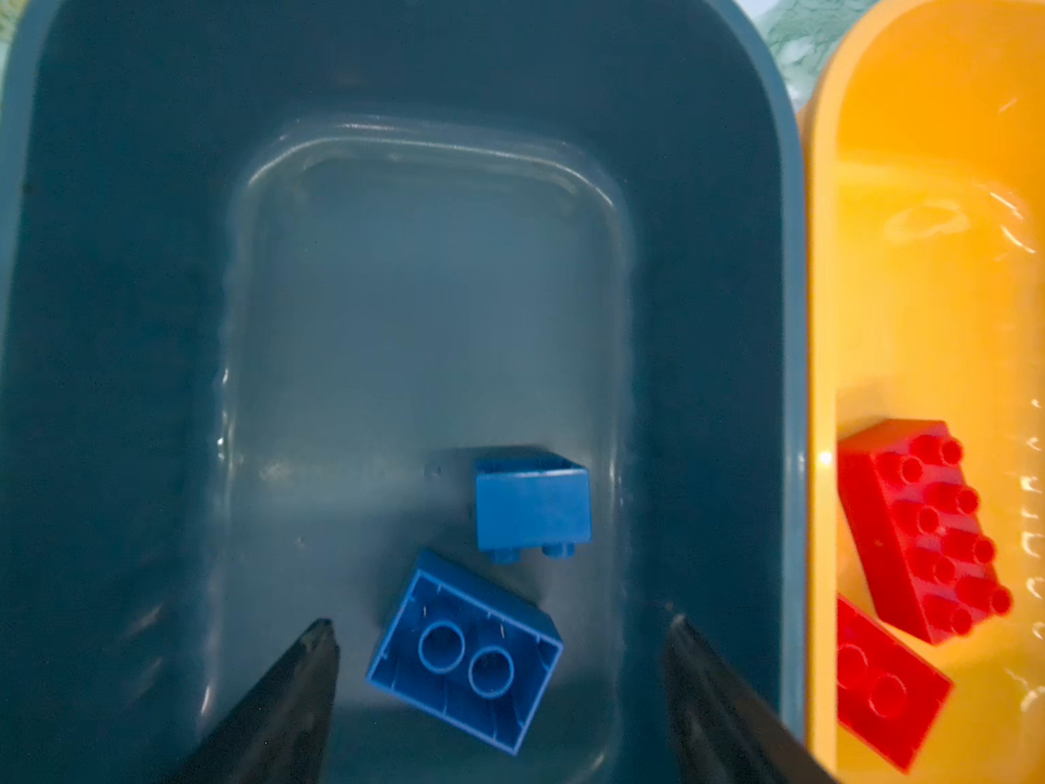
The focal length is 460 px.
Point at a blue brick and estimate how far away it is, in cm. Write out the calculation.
Position in the image: (471, 647)
Endpoints: (396, 616), (544, 690)
Size in the image = √((544 − 396)² + (690 − 616)²) = 165 px
True size ≈ 4.7 cm
Depth = focal length × true size ÷ size in the image = 460 × 4.7 ÷ 165 = 13.1 cm
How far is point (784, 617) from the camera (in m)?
0.099
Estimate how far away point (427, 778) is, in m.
0.147
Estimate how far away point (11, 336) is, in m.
0.084
